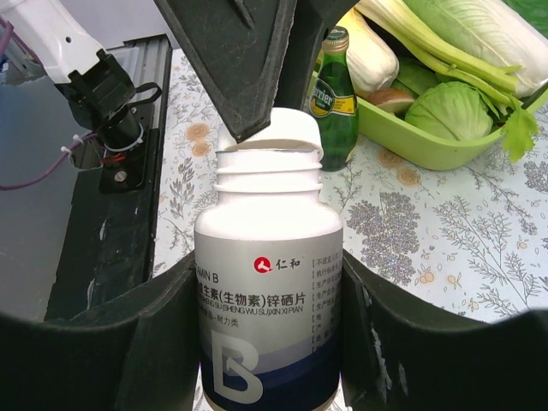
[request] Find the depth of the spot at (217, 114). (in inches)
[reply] The spot at (217, 114) sits about 22.2 in away.
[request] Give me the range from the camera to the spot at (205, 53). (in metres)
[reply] Estimated at 0.110 m.
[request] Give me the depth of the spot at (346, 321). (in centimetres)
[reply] Depth: 11.4 cm.
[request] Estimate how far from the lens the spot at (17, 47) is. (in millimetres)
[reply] Roughly 658 mm.
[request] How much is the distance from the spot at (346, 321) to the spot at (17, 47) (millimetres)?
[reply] It comes to 841 mm.
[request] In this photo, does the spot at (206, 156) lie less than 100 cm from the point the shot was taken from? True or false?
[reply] true
